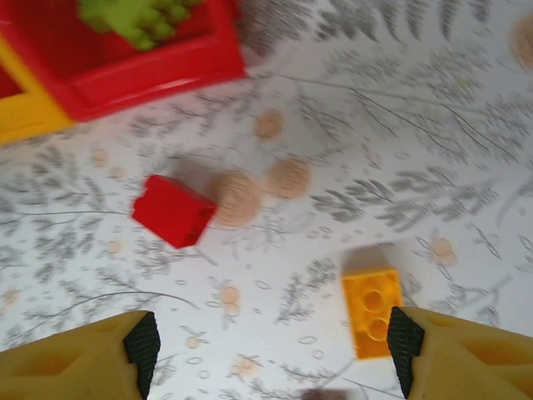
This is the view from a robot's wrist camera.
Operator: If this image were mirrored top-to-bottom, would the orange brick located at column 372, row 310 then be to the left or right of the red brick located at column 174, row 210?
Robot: right
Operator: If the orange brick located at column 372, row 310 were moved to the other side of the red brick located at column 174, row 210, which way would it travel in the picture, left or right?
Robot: left
